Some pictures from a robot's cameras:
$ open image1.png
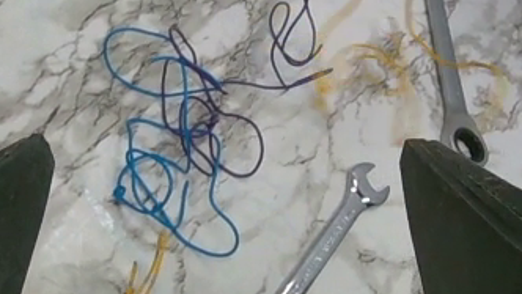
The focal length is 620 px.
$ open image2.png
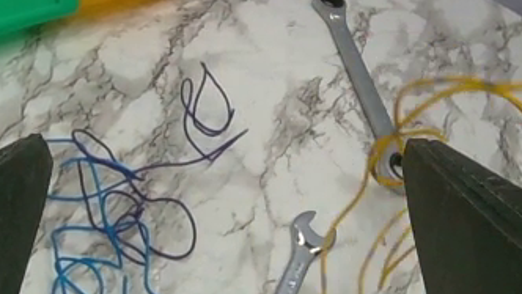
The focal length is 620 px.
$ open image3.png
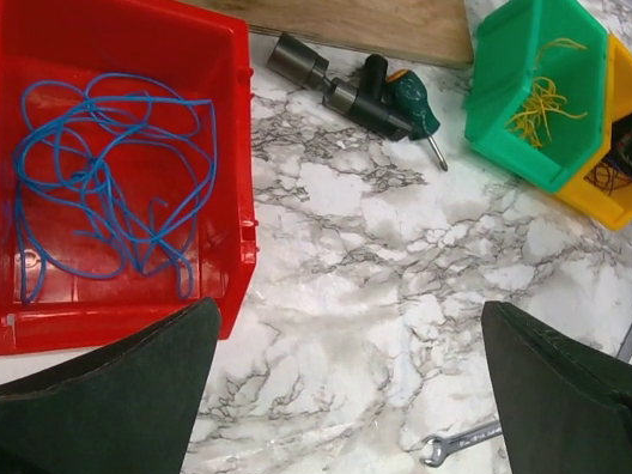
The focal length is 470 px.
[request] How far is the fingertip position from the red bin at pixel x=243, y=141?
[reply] 14.6 cm
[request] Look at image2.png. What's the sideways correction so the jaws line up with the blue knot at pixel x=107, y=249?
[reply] left: 7.7 cm
